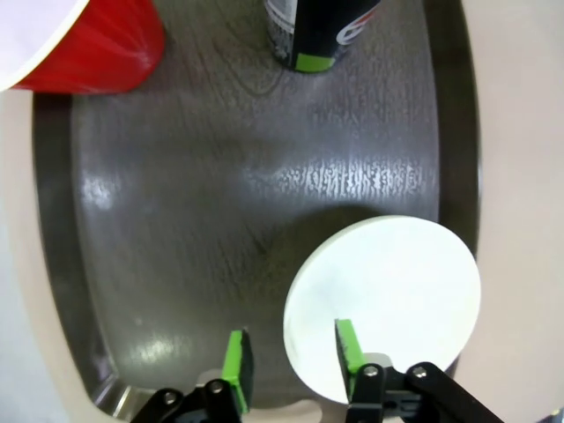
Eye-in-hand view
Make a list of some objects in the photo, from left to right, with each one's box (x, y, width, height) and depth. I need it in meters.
red plastic cup: [13, 0, 152, 94], 0.110 m
metal tray: [33, 0, 446, 419], 0.194 m
black can: [264, 0, 116, 72], 0.124 m
white round lid: [284, 216, 196, 187], 0.146 m

